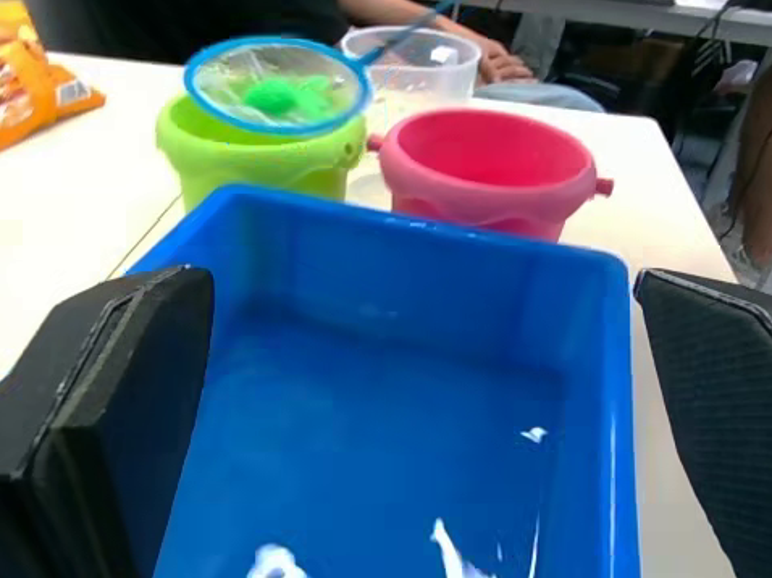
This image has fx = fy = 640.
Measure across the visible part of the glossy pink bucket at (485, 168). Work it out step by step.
Physical size ~ 12.4 cm
Edge pixels: (372, 147), (609, 192)
Size in pixels = sqrt((609 - 372)**2 + (192 - 147)**2) = 241 px
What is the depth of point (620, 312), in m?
0.24
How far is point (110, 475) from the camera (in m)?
0.06
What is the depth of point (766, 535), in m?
0.07
